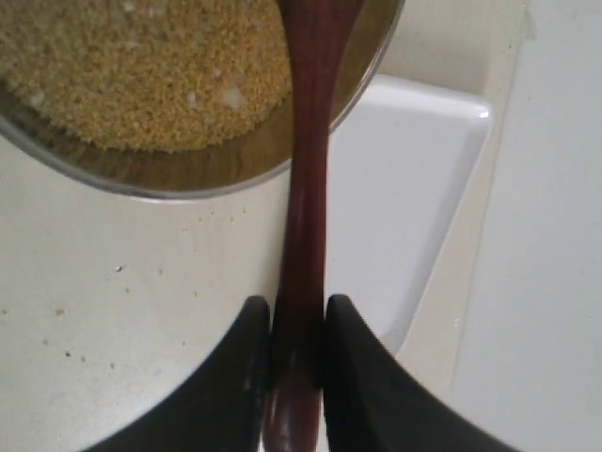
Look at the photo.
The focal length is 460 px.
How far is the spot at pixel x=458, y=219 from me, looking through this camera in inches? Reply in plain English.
17.5 in from the camera.
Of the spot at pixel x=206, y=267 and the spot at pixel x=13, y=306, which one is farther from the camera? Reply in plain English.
The spot at pixel x=206, y=267.
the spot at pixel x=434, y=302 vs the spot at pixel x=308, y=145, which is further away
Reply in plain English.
My answer is the spot at pixel x=434, y=302.
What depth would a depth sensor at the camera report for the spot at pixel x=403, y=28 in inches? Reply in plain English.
10.6 in or so.
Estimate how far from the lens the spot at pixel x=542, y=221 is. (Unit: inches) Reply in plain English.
17.3 in or so.
